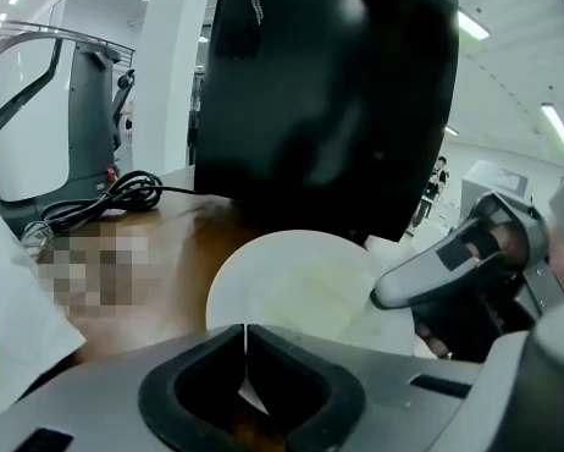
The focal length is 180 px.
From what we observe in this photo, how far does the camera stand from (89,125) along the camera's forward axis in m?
0.792

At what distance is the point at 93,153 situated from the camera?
2.927 feet

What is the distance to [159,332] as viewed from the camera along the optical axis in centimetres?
16.3

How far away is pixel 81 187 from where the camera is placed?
85.3 centimetres

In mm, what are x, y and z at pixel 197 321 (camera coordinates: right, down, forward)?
(-103, 121, 195)

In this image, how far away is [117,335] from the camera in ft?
0.455

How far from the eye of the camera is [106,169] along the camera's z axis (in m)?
1.045

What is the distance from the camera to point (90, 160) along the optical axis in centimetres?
88.6

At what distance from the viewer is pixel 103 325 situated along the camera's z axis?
13.8 cm
